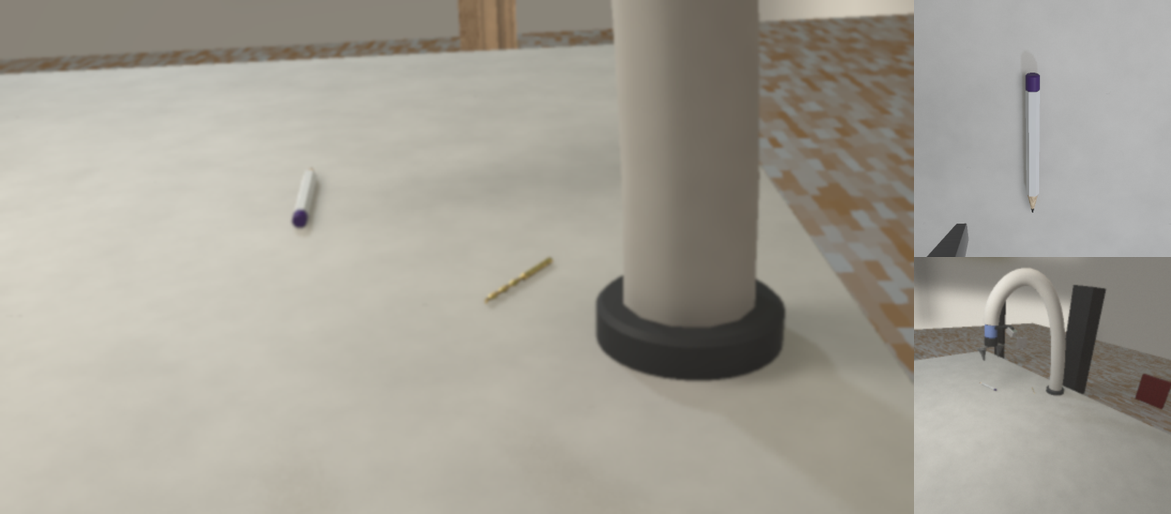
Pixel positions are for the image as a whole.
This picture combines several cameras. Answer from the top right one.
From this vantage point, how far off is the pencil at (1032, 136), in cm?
It's roughly 29.8 centimetres from the lens.
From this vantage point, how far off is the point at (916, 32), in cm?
It's roughly 27.7 centimetres from the lens.
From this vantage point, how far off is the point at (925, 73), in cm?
It's roughly 28.9 centimetres from the lens.
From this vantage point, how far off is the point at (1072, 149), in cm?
It's roughly 31.3 centimetres from the lens.
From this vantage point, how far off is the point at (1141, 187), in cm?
It's roughly 32.6 centimetres from the lens.
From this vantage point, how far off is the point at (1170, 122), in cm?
It's roughly 30.3 centimetres from the lens.
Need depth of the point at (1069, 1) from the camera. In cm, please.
Depth: 26.8 centimetres.
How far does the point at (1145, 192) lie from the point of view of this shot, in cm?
32.8 centimetres from the camera.
